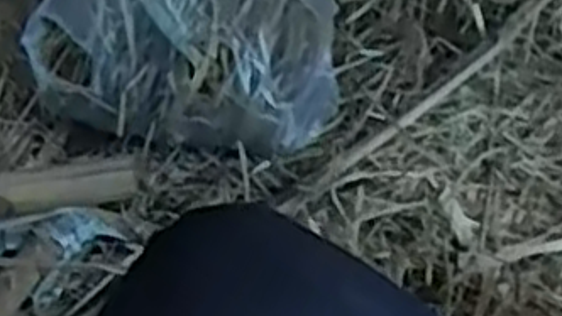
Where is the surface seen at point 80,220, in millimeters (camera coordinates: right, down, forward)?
(-186, 58, 1011)

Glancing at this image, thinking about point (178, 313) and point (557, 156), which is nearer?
point (178, 313)

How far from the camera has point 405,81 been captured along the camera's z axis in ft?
3.782

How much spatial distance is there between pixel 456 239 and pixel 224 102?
0.251m

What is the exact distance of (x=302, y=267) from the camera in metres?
0.413

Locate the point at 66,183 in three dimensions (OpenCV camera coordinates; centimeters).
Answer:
(-20.7, 2.5, 105.0)

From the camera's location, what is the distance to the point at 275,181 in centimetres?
103.2

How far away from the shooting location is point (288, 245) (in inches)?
16.32

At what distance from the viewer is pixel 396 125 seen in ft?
3.539

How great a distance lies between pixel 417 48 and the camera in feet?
3.926

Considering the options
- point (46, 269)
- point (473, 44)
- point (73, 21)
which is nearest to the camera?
point (46, 269)

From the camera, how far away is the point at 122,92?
3.488 feet

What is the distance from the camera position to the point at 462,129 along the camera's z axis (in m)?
1.099

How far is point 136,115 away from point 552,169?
0.404 metres

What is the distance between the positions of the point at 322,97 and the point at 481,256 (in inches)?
8.95

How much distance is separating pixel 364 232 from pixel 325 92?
0.179m

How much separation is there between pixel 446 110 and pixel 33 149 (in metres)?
0.422

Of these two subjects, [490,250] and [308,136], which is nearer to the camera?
[490,250]

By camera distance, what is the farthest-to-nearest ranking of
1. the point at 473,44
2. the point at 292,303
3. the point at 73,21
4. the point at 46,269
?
the point at 473,44 → the point at 73,21 → the point at 46,269 → the point at 292,303

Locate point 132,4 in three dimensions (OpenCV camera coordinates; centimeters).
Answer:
(-14.0, -14.6, 103.3)

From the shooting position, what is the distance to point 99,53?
104.7 centimetres

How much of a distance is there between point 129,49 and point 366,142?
0.245 meters

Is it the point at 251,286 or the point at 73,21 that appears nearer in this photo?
the point at 251,286
